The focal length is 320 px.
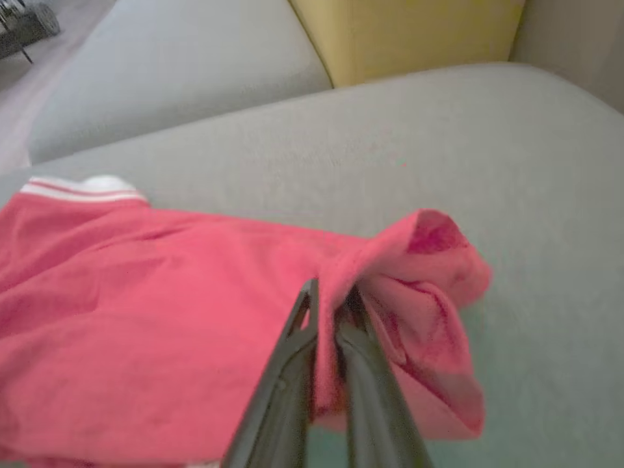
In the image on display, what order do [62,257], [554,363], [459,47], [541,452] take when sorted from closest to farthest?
1. [541,452]
2. [554,363]
3. [62,257]
4. [459,47]

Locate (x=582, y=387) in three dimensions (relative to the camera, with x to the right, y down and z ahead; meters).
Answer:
(0.154, 0.087, 0.166)

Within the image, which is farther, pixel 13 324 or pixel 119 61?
pixel 119 61

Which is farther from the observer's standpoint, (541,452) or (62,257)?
(62,257)

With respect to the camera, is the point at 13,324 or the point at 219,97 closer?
the point at 13,324

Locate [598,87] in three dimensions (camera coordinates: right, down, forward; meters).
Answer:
(0.403, -0.208, 0.439)

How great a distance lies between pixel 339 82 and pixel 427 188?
1.359ft

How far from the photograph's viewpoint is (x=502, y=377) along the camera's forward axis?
176 mm

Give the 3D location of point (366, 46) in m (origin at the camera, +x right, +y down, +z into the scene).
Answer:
(0.086, -0.295, 0.522)

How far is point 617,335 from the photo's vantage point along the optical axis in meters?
0.181

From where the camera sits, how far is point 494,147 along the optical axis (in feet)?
0.998

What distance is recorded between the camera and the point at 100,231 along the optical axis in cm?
24.4

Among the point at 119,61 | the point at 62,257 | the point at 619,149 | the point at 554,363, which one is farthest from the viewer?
the point at 119,61

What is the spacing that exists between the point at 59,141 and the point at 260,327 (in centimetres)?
58.6

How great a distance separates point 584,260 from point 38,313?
14.44 inches

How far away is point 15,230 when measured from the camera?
0.841ft

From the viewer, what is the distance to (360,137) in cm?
33.9

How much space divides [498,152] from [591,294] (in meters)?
0.153

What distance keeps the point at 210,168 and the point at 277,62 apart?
0.348 m

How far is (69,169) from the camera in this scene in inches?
15.34

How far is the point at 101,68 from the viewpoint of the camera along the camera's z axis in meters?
0.640

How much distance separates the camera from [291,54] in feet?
2.001

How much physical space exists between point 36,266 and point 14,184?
237mm
